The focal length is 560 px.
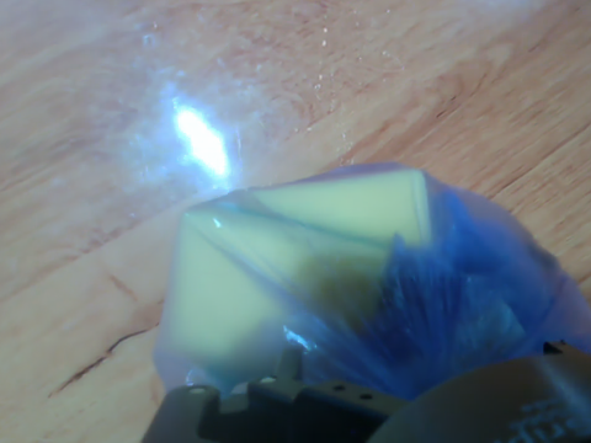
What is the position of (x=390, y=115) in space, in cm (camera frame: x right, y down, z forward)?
(5.9, -6.5, 33.9)

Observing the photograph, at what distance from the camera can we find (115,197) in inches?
12.84

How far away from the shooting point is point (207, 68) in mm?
329

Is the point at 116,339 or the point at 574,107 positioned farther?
the point at 574,107

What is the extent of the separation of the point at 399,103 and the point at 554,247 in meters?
0.136

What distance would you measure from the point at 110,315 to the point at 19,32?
0.166m

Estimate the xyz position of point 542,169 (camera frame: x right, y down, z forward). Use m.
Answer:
(0.157, -0.033, 0.348)

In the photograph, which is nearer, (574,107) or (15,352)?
(15,352)

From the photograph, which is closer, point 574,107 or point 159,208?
point 159,208

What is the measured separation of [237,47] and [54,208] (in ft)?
0.456

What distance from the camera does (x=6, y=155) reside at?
0.321 metres

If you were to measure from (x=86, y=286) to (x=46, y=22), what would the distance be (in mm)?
149

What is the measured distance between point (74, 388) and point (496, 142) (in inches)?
11.50

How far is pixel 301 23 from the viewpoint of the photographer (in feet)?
1.092

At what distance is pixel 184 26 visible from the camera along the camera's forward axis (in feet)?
1.073

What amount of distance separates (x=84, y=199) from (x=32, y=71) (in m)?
0.076

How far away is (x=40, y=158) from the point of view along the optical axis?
0.322 metres

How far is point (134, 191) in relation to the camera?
0.327 meters

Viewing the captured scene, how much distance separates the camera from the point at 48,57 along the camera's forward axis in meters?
0.321

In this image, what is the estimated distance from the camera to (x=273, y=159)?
33.3cm

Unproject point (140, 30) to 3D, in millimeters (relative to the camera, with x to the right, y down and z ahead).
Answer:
(-88, -109, 325)
